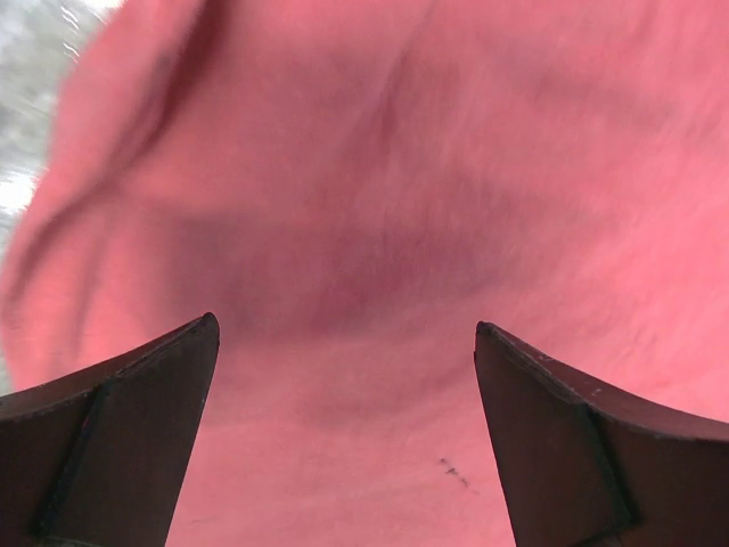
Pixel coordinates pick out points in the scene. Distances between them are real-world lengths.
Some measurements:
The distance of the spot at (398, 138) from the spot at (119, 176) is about 9.1 cm.
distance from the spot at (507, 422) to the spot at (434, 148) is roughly 9.4 cm
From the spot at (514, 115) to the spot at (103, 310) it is 16.2 cm.
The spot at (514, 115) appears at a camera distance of 15.9 cm.
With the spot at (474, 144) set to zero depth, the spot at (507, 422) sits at -4.4 cm.
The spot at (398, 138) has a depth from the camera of 15.3 cm.
